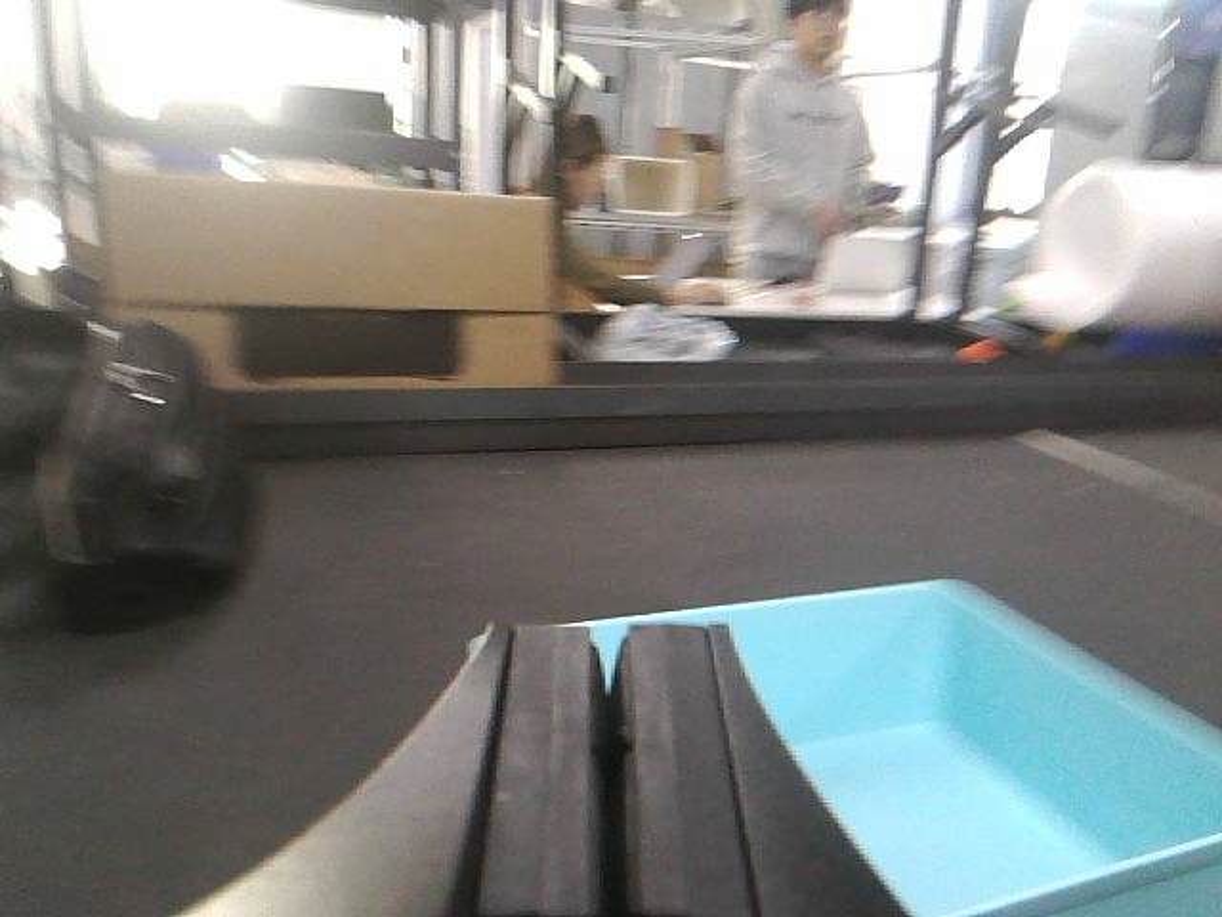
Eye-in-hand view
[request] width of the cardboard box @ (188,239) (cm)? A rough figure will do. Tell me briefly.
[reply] In reality, the cardboard box @ (188,239) is 13 centimeters wide.
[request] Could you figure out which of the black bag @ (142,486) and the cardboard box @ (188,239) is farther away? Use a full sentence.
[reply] Ranking the black bag @ (142,486) and the cardboard box @ (188,239) by depth, the farther comes out as the cardboard box.
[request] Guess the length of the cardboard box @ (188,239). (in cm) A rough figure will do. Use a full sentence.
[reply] The longest measurement of the cardboard box @ (188,239) is around 47 centimeters.
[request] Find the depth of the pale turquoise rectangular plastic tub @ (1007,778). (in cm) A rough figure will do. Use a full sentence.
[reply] The estimated depth of the pale turquoise rectangular plastic tub @ (1007,778) from the camera is 57 centimeters.
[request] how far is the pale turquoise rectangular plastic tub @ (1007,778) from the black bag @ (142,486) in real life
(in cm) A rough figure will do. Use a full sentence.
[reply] Measured point to point, the black bag @ (142,486) and the pale turquoise rectangular plastic tub @ (1007,778) are 60 centimeters apart.
